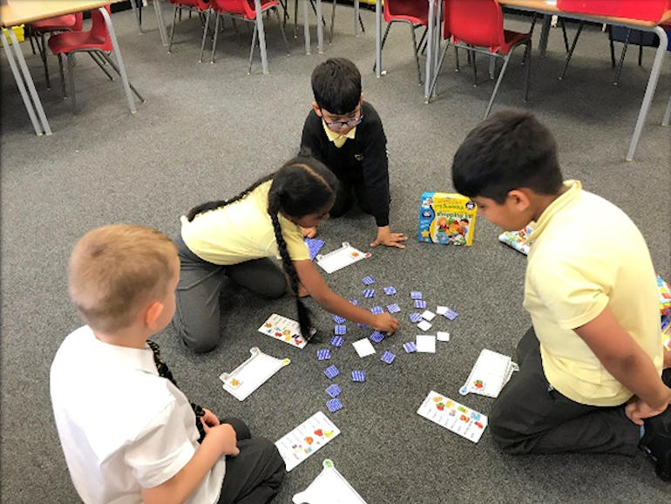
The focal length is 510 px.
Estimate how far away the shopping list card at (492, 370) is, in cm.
190.3
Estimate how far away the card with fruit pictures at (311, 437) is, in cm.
173.9
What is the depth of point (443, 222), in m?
2.459
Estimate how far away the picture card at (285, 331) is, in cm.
214.6
